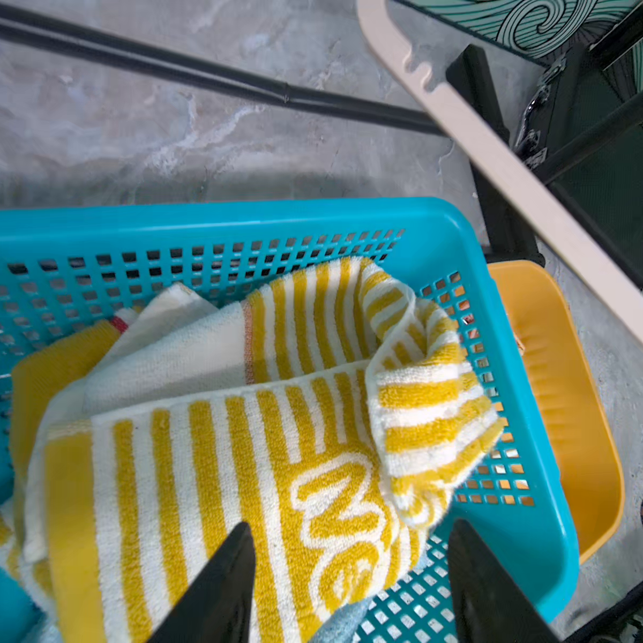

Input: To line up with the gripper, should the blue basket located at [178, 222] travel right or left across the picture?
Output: Right
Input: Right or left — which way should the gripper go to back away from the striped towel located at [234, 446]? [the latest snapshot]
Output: Right
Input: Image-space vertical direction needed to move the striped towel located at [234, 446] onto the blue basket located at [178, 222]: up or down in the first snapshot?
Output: Up
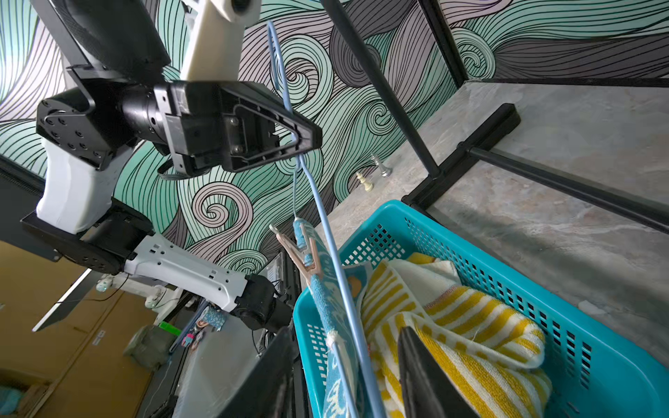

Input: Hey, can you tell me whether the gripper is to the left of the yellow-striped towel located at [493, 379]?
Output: Yes
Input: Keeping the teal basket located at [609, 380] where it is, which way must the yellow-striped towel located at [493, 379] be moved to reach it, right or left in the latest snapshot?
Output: Right
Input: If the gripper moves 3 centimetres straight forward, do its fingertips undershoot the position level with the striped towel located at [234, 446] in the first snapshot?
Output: Yes
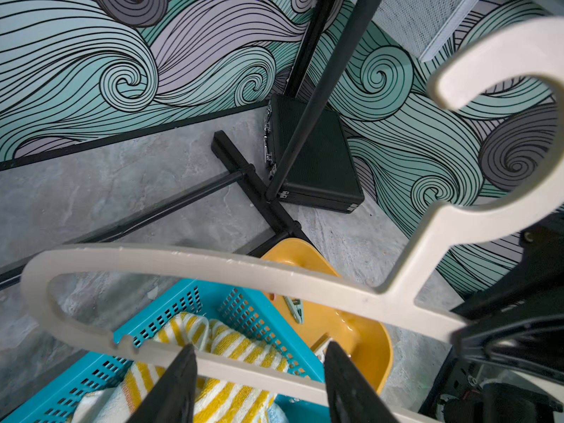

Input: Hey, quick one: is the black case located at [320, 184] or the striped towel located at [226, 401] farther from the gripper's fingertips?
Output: The black case
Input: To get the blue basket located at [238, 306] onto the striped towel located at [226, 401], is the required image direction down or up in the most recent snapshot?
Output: Down
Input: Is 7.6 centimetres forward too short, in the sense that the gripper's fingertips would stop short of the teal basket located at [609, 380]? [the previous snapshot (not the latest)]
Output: No
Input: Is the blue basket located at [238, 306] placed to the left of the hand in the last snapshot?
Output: Yes
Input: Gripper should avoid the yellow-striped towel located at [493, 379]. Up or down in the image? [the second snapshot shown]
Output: Up
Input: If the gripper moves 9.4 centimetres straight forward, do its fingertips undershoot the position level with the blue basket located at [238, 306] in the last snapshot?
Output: Yes
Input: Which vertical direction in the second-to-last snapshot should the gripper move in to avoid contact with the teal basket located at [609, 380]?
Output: Up
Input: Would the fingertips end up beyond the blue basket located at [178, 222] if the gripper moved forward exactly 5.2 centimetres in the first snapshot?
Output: No
